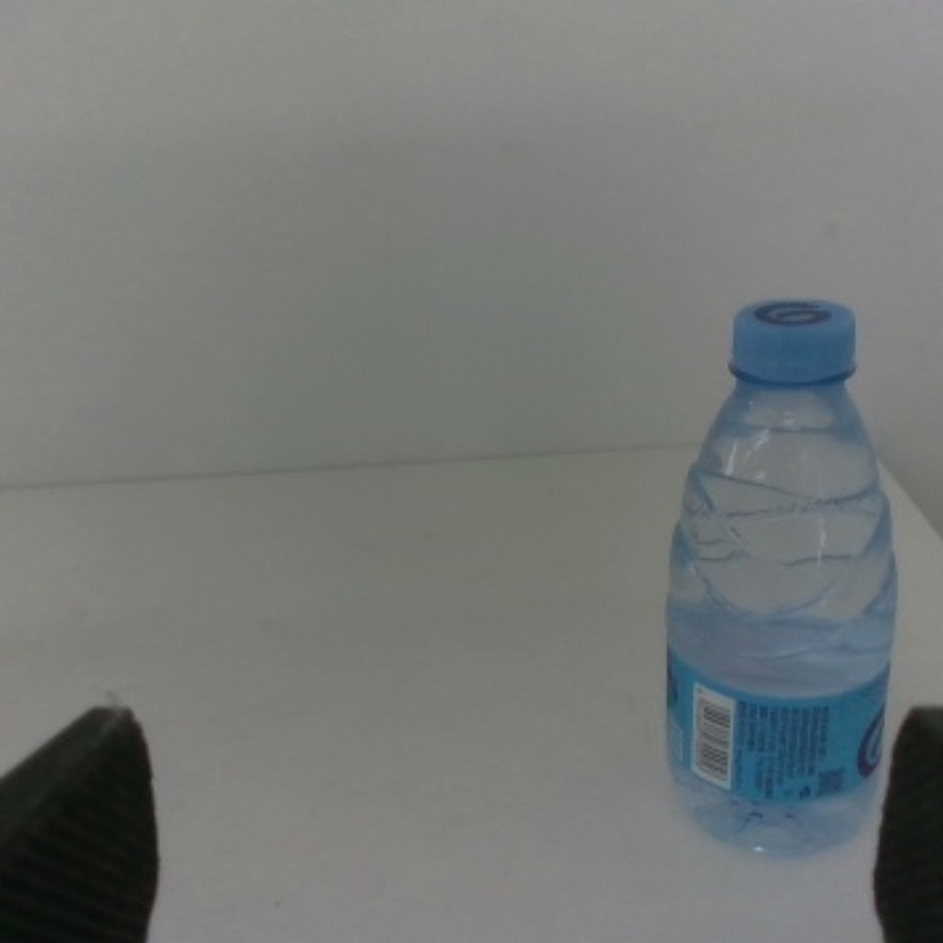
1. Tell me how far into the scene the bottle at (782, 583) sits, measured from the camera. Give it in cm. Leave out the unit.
33.5
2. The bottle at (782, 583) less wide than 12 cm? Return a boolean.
true
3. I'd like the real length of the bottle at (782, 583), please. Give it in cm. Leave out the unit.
16.5
